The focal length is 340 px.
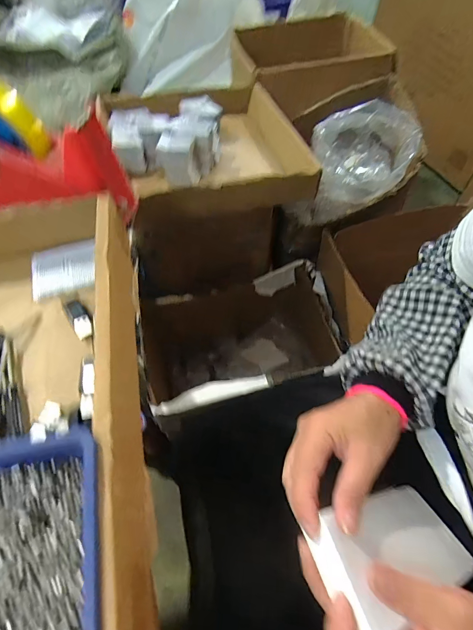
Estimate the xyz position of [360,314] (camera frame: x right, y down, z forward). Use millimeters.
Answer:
(255, 2, 706)

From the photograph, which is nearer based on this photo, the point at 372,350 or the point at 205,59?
the point at 372,350

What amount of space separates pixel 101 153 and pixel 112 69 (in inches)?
41.44

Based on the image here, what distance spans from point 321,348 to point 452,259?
1.812 feet

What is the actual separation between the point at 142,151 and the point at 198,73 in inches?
25.14

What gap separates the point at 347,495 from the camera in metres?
0.224

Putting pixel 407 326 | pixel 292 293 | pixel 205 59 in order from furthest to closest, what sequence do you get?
pixel 205 59 → pixel 292 293 → pixel 407 326

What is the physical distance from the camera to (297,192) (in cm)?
61.4

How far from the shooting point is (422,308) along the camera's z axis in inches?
12.44

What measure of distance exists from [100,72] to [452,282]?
1239mm

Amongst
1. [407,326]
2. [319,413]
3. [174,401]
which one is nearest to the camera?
[319,413]

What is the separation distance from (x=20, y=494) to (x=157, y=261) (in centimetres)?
61.4

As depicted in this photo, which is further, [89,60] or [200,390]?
[89,60]

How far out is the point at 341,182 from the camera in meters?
0.746

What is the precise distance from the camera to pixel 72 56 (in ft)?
3.532

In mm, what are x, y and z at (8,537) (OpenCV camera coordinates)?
(-128, 126, 185)

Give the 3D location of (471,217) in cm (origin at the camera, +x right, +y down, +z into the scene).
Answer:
(20.5, -8.4, 30.6)

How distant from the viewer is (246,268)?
2.875 feet

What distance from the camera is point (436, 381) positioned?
26.5cm

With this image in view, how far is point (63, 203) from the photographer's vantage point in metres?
0.318

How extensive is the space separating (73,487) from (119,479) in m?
0.028

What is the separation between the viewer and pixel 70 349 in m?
0.289

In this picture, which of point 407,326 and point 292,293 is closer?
point 407,326
